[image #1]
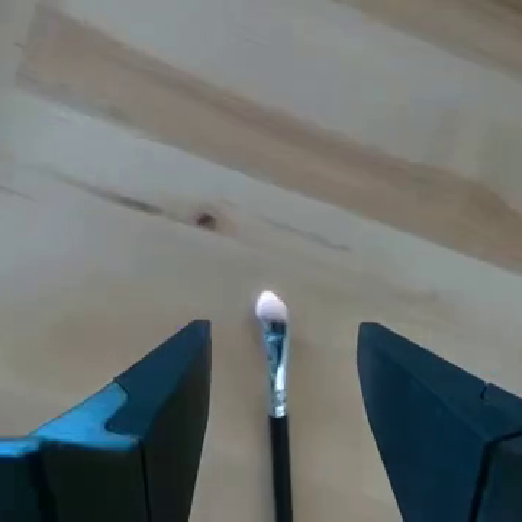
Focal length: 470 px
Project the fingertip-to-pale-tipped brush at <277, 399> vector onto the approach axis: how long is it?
about 28 mm

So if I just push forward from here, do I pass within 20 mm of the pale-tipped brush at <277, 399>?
no

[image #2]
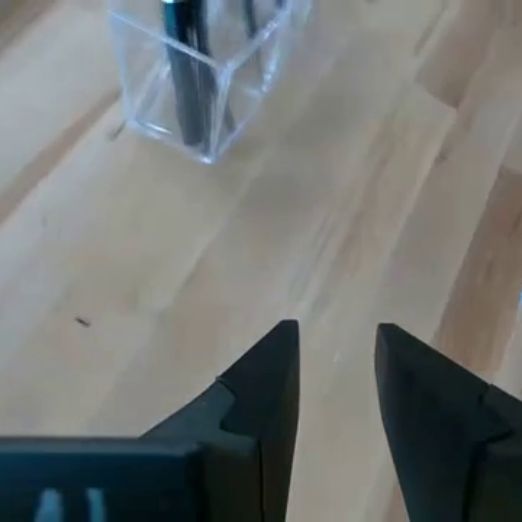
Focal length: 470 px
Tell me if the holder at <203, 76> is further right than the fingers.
no

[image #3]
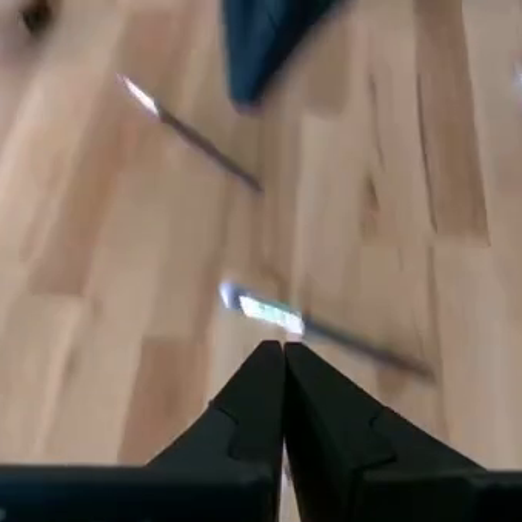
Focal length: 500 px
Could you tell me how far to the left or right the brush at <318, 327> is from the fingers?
right 35 mm

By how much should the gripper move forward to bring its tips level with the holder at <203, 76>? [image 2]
about 149 mm

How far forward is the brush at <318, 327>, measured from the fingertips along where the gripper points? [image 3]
about 185 mm

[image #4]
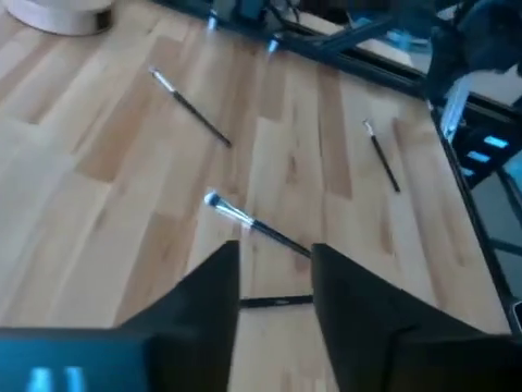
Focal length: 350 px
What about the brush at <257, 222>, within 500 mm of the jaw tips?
yes

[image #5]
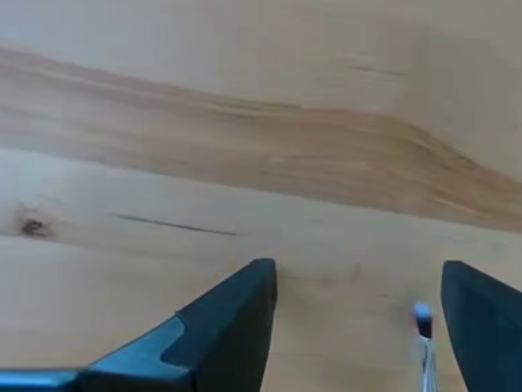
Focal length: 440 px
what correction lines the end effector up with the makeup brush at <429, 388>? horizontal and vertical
right 18 mm; down 32 mm

